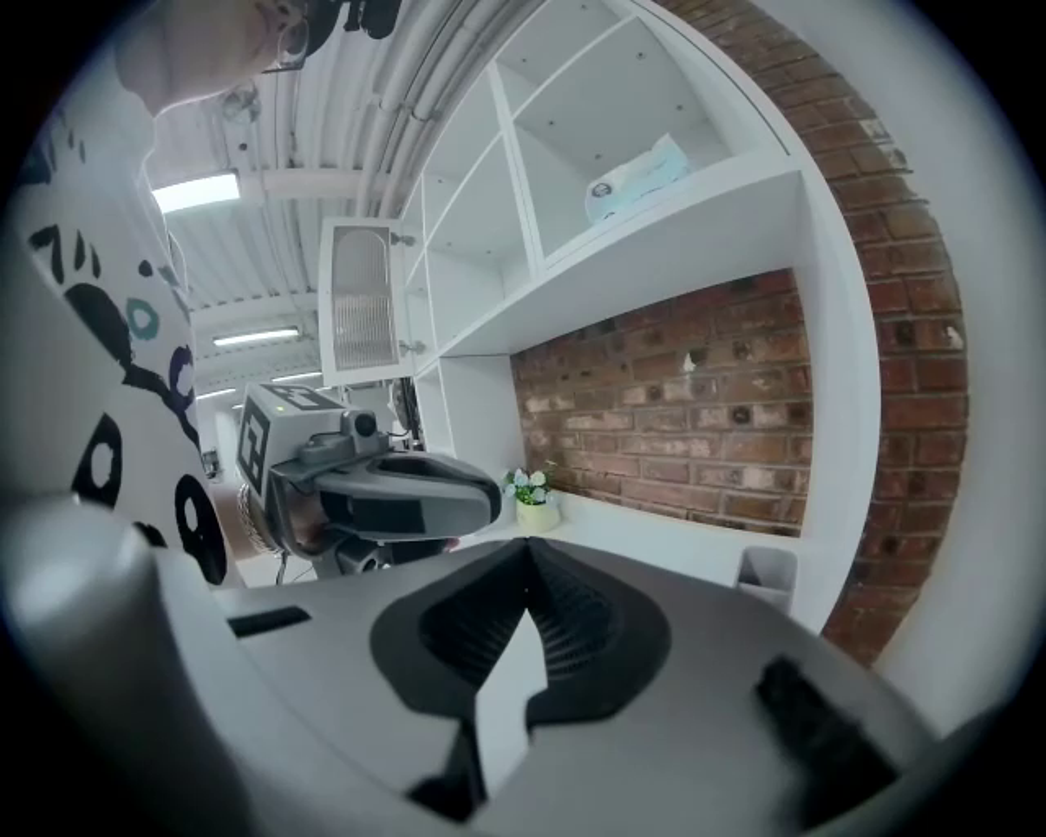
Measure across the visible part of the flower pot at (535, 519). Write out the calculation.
True span ≈ 11.8 cm
Edge pixels: (517, 518), (559, 518)
Span in pixels = 559 − 517 = 42 px
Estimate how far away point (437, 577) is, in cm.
6.9
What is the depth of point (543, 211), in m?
0.283
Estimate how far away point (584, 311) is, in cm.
42.9
